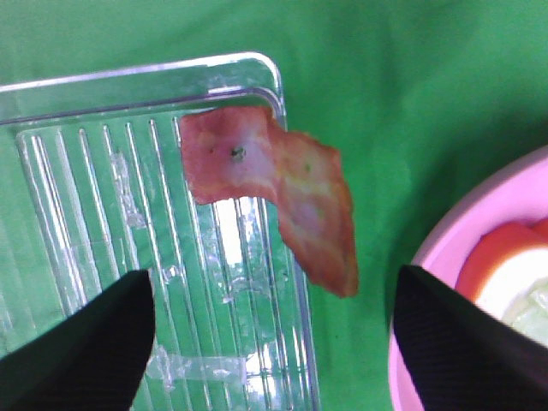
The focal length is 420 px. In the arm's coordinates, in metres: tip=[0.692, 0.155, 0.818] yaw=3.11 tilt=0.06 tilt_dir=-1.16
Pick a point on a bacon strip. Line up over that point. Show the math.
Bacon strip: at (238, 154)
Spot straight below the gripper: (274, 200)
Offset right in the image ≈ -0.017 m
Offset up in the image ≈ 0.021 m
Image right, in the arm's axes = (cos(yaw), sin(yaw)) = (cos(3.11), sin(3.11)) = (-1.000, 0.032)
Image up, in the arm's axes = (-sin(yaw), cos(yaw)) = (-0.032, -1.000)
Move = offset right × image right + offset up × image up = -0.017 × (-1.000, 0.032) + 0.021 × (-0.032, -1.000) = (0.016, -0.022) m
New position = tip + move = (0.692, 0.155) + (0.016, -0.022) = (0.708, 0.133) m
Length of the move = √(0.016² + (-0.022)²) = 0.027 m
Already lined up (within 0.02 m)? 0.027 ≥ 0.02, so no
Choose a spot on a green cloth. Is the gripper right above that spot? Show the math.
Green cloth: at (425, 89)
Spot straight below the gripper: (274, 200)
Offset right in the image ≈ 0.065 m
Offset up in the image ≈ 0.052 m
Image right, in the arm's axes = (cos(yaw), sin(yaw)) = (cos(3.11), sin(3.11)) = (-1.000, 0.032)
Image up, in the arm's axes = (-sin(yaw), cos(yaw)) = (-0.032, -1.000)
Move = offset right × image right + offset up × image up = 0.065 × (-1.000, 0.032) + 0.052 × (-0.032, -1.000) = (-0.067, -0.050) m
New position = tip + move = (0.692, 0.155) + (-0.067, -0.050) = (0.625, 0.105) m
Length of the move = √((-0.067)² + (-0.050)²) = 0.084 m
Lined up (within 0.02 m)? 0.084 ≥ 0.02, so no
